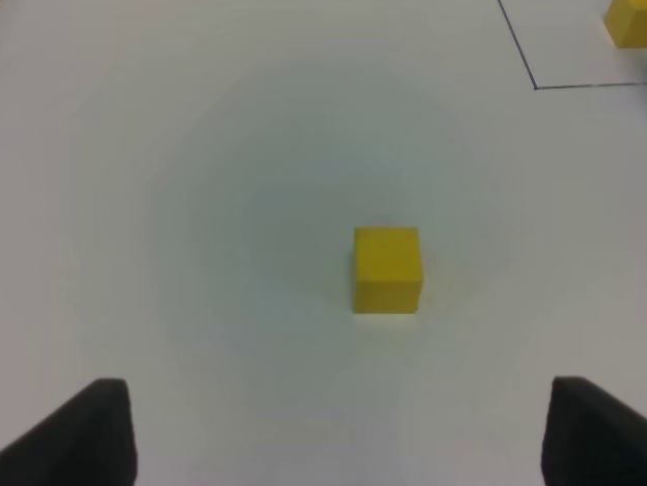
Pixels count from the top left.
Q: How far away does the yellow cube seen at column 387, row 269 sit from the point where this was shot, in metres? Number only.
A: 0.362
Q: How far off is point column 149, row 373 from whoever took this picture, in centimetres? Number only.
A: 36.9
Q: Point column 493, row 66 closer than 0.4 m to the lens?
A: no
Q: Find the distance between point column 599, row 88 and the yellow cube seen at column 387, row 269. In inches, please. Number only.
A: 11.0
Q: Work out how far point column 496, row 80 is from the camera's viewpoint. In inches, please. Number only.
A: 20.4
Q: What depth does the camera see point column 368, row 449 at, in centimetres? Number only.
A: 34.6
